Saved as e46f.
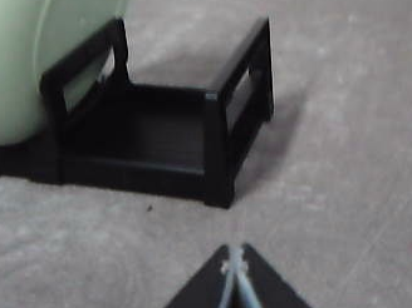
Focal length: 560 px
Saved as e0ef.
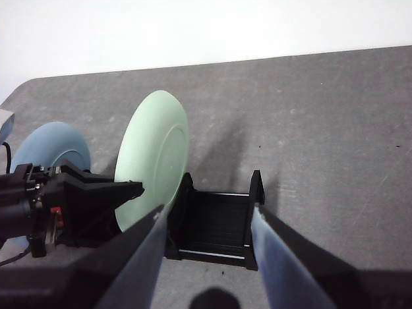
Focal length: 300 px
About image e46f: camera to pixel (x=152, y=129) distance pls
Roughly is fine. 42 centimetres
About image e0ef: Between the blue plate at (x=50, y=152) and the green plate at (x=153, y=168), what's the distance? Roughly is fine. 18 centimetres
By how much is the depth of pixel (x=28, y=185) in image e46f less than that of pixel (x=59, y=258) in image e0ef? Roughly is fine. 12 centimetres
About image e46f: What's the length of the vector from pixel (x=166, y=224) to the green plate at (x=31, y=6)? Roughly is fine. 14 centimetres
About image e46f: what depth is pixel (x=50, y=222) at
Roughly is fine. 35 centimetres
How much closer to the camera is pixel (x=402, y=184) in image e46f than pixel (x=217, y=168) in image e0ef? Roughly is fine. 20 centimetres
